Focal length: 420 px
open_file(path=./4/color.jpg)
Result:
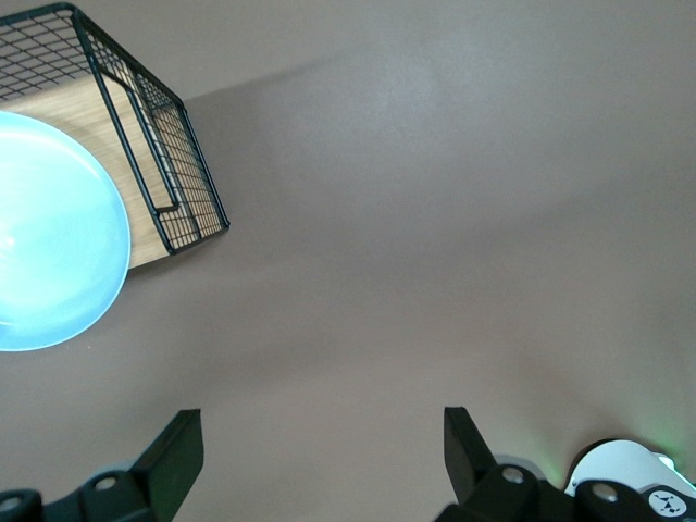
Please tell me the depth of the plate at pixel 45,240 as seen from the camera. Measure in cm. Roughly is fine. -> Roughly 33 centimeters
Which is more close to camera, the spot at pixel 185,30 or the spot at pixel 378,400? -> The spot at pixel 185,30
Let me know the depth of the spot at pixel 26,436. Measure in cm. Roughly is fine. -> Roughly 52 centimeters
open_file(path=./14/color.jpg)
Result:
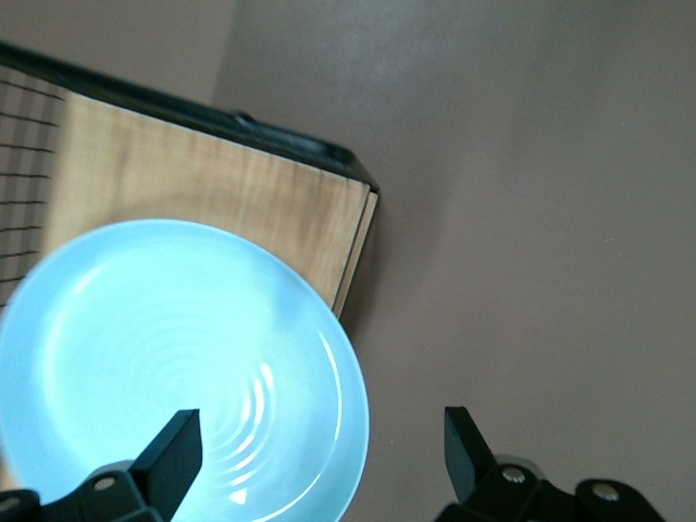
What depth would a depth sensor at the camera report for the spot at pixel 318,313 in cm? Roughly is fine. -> Roughly 18 centimeters
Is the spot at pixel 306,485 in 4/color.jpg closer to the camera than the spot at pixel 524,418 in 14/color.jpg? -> No
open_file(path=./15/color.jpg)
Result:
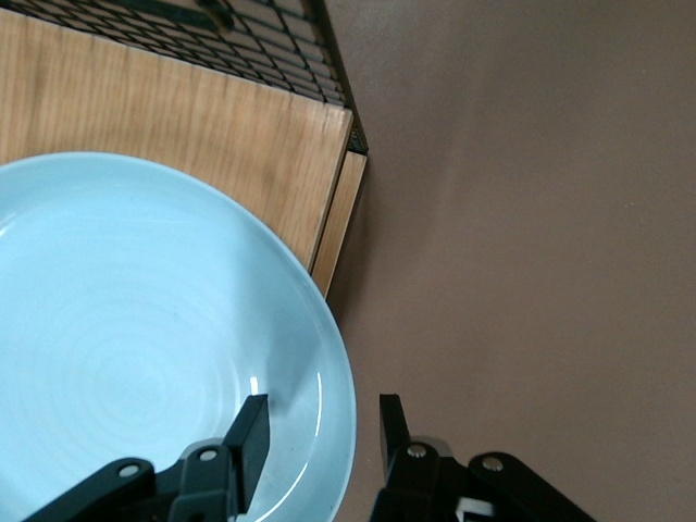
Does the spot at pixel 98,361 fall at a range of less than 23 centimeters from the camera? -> Yes
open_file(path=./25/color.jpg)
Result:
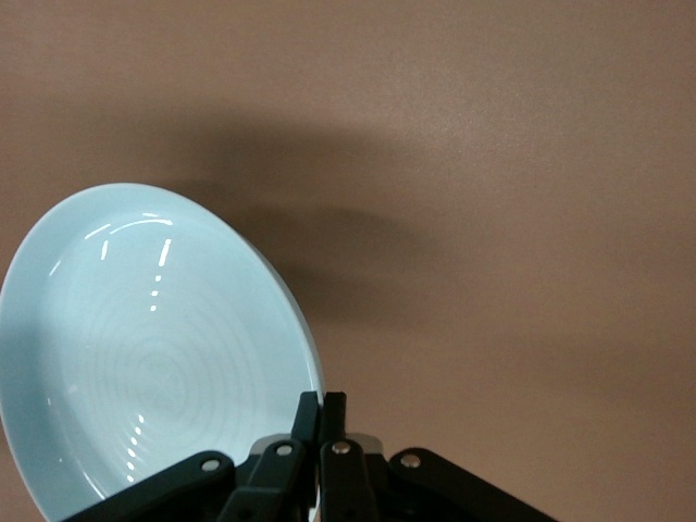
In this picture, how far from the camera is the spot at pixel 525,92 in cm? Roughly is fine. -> Roughly 23 centimeters
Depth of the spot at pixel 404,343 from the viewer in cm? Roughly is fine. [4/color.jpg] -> Roughly 56 centimeters
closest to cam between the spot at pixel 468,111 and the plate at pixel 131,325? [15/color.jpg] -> The plate at pixel 131,325
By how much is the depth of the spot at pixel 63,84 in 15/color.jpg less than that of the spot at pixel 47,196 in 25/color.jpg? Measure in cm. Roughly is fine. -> 10 centimeters
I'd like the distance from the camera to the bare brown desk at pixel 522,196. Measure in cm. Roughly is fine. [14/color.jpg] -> Roughly 33 centimeters
